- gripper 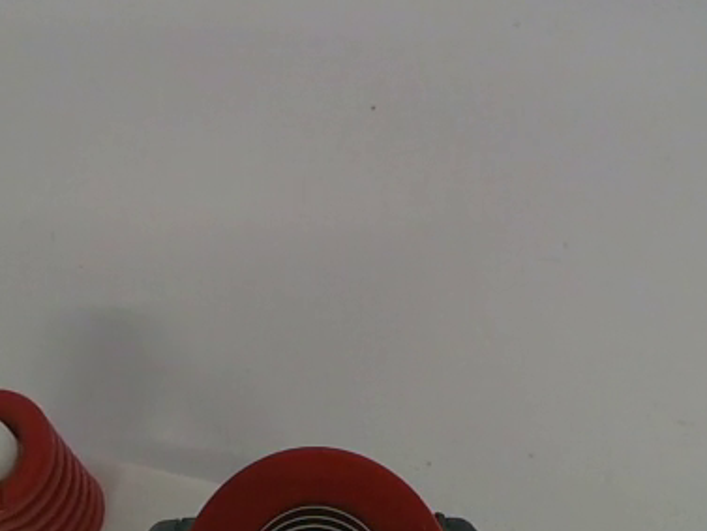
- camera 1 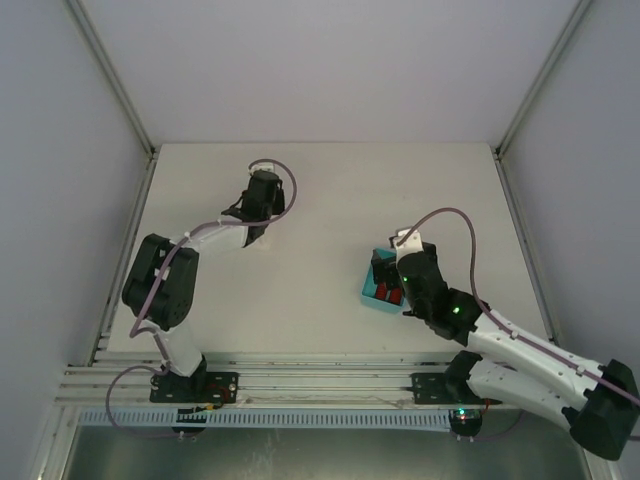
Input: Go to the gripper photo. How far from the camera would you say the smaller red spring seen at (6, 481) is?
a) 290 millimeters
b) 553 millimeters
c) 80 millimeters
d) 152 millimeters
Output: d) 152 millimeters
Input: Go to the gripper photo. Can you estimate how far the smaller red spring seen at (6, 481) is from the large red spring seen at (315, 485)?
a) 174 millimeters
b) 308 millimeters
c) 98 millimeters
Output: c) 98 millimeters
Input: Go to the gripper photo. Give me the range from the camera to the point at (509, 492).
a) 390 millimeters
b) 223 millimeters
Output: b) 223 millimeters
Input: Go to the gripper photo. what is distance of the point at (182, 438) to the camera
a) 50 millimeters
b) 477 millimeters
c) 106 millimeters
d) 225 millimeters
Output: d) 225 millimeters
